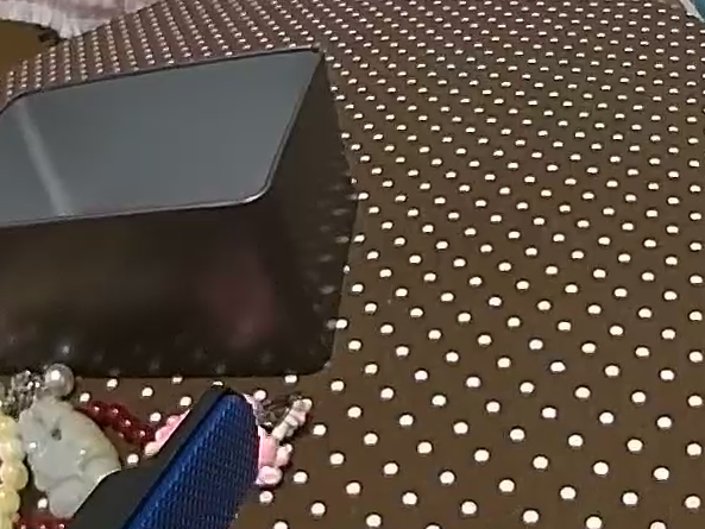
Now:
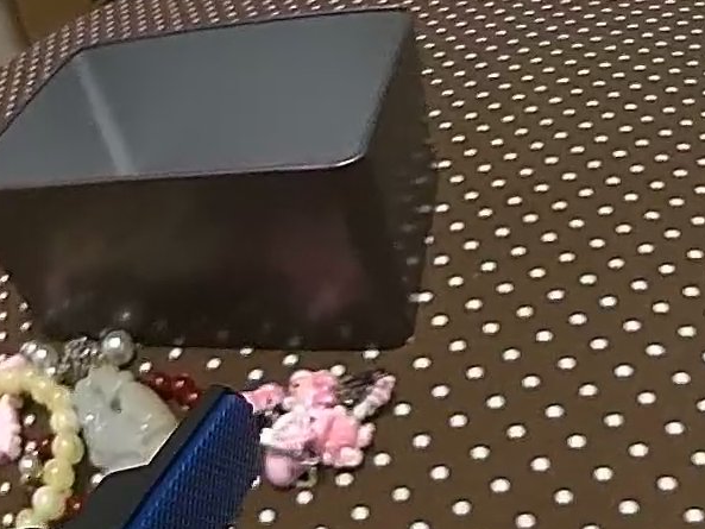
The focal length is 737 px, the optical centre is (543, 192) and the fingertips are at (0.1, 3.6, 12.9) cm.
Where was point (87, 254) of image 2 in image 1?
[30, 292]
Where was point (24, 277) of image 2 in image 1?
out of view
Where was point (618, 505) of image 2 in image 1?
[523, 514]
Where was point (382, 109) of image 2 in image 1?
[287, 147]
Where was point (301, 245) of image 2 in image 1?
[224, 278]
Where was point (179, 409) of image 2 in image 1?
[114, 434]
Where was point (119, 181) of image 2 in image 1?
[56, 222]
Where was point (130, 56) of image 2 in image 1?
[66, 101]
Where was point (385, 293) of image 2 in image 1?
[300, 321]
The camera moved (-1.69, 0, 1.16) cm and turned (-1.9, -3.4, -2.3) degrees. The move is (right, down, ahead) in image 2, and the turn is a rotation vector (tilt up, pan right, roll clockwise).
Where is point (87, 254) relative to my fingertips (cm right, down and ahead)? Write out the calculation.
In image 1: (30, 292)
Lens distortion: too large to triangulate
Depth ~ 19.5 cm
Right of the camera ~ -14.1 cm
Down from the camera ~ 1.9 cm
From the fingertips = (right, down, depth) - fingertips = (-14.1, 1.9, 19.5) - (0.1, 3.6, 12.9) = (-14.2, -1.7, 6.6) cm
Between the fingers? no
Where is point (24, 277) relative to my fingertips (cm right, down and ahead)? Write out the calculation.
In image 1: out of view, so can't triangulate
Depth ~ 20.2 cm
Right of the camera ~ -17.5 cm
Down from the camera ~ 2.9 cm
From the fingertips = (right, down, depth) - fingertips = (-17.5, 2.9, 20.2) - (0.1, 3.6, 12.9) = (-17.6, -0.7, 7.3) cm
Between the fingers? no
